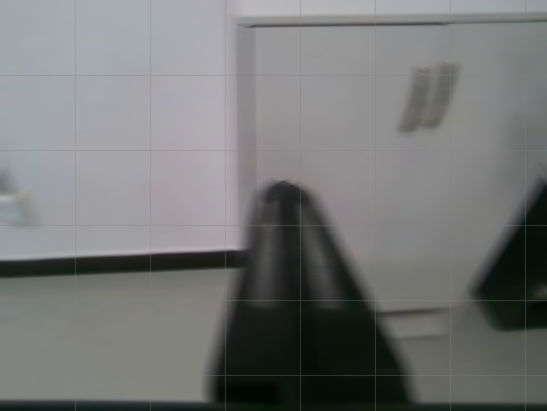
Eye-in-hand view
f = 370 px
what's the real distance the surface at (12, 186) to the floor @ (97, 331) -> It's about 0.430m.
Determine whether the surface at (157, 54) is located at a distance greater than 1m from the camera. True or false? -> False.
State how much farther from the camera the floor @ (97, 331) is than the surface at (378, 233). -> 0.261m.
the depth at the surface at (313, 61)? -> The surface at (313, 61) sits about 0.486m away.
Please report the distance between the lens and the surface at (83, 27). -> I'd estimate 0.694m.
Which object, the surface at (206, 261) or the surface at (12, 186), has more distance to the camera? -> Looks like the surface at (206, 261).
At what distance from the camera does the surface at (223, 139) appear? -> Roughly 0.875m.
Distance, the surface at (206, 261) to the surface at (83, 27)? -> I get 0.678m.
